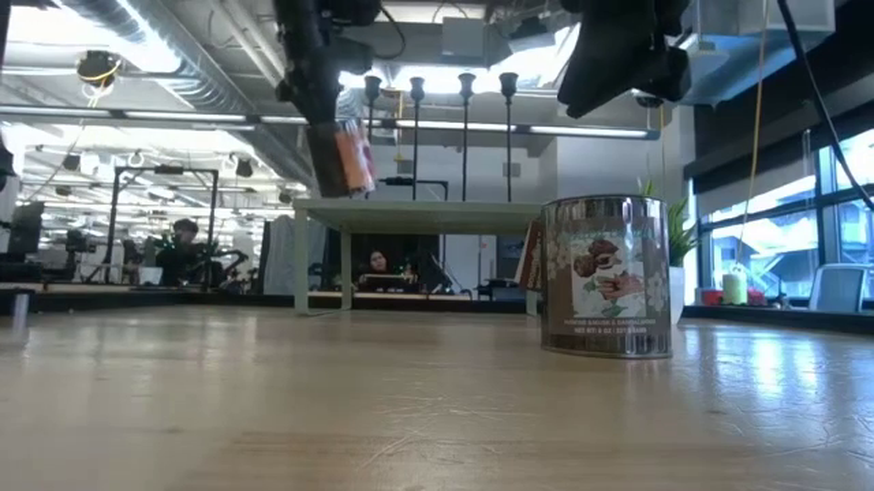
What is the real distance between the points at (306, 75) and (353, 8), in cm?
14.1
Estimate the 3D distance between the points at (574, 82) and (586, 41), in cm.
2.9
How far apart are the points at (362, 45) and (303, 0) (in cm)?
8.4
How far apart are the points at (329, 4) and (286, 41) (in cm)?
7.8
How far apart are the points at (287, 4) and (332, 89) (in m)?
0.11
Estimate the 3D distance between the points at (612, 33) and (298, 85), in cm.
41.0
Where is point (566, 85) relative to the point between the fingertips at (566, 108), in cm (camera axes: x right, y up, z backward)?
-0.4, 1.3, 1.3
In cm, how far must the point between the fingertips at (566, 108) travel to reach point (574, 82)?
2.2
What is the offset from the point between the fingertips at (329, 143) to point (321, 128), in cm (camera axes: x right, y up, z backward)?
-0.6, 1.5, 1.8
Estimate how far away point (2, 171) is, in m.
0.41
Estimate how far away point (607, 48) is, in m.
0.30
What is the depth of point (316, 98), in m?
0.56
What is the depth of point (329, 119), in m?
0.58
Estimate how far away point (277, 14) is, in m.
0.54
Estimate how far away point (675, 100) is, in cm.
37.7
